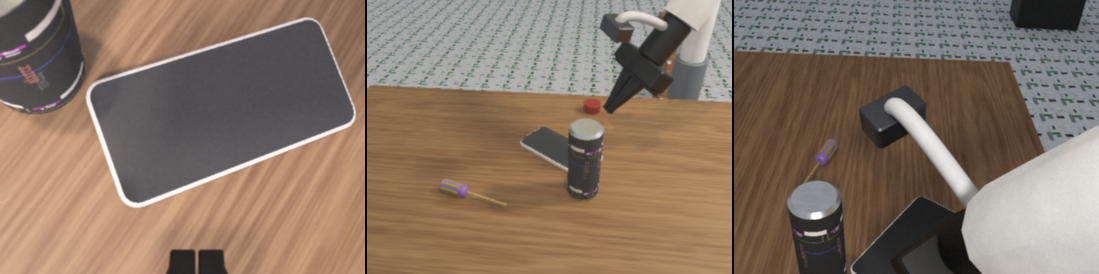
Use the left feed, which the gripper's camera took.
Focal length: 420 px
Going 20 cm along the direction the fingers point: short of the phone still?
No

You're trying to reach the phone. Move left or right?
Right

